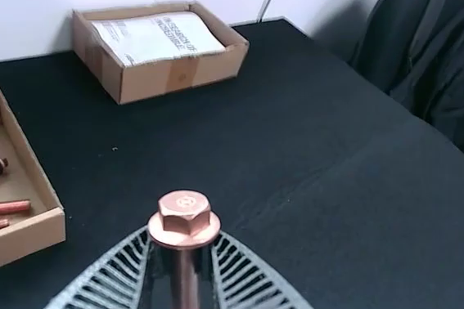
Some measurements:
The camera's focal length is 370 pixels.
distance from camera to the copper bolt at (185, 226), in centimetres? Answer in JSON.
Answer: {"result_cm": 10.9}
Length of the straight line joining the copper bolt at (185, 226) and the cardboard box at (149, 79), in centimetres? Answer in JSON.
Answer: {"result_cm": 30.0}
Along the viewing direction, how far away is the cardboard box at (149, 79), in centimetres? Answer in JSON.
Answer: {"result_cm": 38.2}
